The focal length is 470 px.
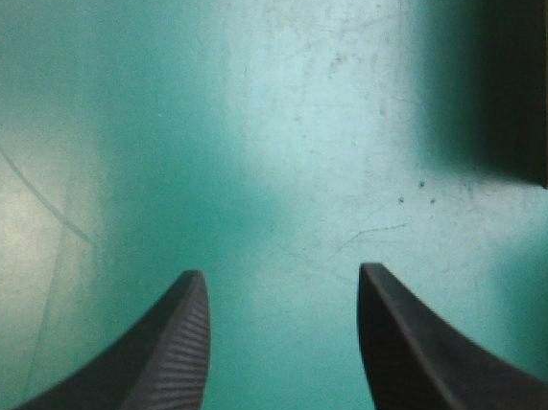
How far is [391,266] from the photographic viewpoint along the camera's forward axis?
0.253m

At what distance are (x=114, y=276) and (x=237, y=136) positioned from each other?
92mm

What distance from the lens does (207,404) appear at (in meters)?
0.250

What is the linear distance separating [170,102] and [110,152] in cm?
3.8

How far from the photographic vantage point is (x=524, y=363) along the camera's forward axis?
0.268 m

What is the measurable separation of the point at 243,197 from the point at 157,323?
151 millimetres

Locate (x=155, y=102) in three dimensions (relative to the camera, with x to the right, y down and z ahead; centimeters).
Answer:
(-5.8, -5.1, 23.1)

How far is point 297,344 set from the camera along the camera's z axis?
25.2cm

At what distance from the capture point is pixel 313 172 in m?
0.243

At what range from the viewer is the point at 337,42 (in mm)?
237

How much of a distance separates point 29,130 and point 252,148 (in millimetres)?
106

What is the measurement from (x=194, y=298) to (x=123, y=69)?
0.529 ft

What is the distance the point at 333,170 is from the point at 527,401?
0.610 ft

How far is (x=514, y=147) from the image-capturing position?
25.3cm

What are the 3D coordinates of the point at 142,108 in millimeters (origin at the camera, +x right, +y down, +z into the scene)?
(-64, -47, 230)

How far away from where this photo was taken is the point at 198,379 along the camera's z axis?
107 millimetres

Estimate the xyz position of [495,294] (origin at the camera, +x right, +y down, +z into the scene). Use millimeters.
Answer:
(120, 48, 262)

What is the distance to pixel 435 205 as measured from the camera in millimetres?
252
